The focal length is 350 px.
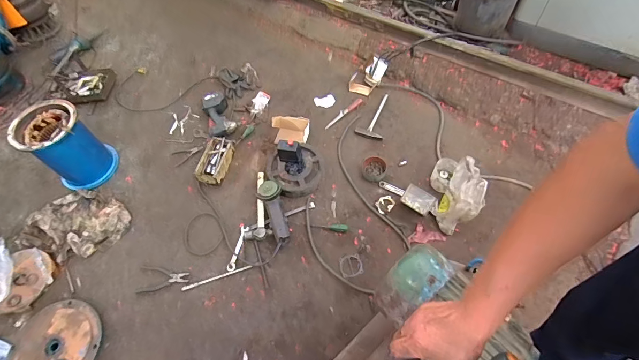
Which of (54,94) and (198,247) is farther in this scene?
(54,94)

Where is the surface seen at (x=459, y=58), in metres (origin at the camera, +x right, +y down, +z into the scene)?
(0.669, -0.577, 1.661)

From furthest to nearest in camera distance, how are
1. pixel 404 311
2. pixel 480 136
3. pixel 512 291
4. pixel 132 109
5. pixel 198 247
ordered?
1. pixel 132 109
2. pixel 480 136
3. pixel 198 247
4. pixel 404 311
5. pixel 512 291

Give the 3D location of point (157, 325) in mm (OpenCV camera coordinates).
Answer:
(-568, 510, 1219)

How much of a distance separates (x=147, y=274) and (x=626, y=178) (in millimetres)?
1413

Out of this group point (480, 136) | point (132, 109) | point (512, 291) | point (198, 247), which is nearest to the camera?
point (512, 291)

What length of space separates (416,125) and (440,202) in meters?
0.438

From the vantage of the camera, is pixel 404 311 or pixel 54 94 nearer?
pixel 404 311

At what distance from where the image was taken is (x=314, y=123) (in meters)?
1.645

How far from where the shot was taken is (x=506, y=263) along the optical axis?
409 mm

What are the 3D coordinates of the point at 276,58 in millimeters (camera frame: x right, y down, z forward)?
(-234, -669, 1916)

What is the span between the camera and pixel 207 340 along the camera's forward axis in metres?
1.199

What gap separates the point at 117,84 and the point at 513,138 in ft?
6.848

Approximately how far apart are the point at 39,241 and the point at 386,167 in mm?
1463

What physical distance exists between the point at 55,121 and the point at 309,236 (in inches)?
46.96

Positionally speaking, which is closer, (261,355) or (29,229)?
(261,355)

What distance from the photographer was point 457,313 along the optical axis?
1.441ft

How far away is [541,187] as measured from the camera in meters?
0.380

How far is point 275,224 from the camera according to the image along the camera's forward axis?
137.7cm

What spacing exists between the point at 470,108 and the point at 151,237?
59.75 inches

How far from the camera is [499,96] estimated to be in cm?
160.4

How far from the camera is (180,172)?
160.6 centimetres

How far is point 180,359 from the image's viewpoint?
1.169 meters
